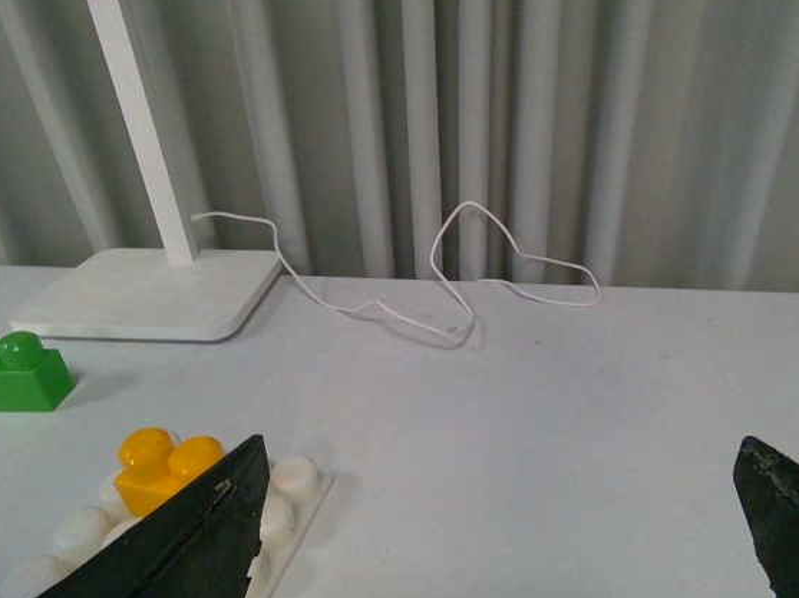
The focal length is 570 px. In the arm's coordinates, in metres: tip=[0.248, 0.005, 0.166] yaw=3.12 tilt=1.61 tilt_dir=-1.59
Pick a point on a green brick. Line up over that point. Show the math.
Green brick: at (27, 376)
Where the gripper would land: below the image
Gap right in the image ≈ -0.311 m
Gap up in the image ≈ 0.257 m
Image right, in the arm's axes = (cos(yaw), sin(yaw)) = (cos(3.12), sin(3.12)) = (-1.000, 0.022)
Image up, in the arm's axes = (-sin(yaw), cos(yaw)) = (-0.022, -1.000)
Move = gap right × image right + gap up × image up = -0.311 × (-1.000, 0.022) + 0.257 × (-0.022, -1.000) = (0.305, -0.264) m
Target = tip + move = (0.248, 0.005) + (0.305, -0.264) = (0.553, -0.259) m
Length of the move = √(0.305² + (-0.264)²) = 0.403 m
Lined up to begin with (within 0.02 m)? 0.403 ≥ 0.02, so no
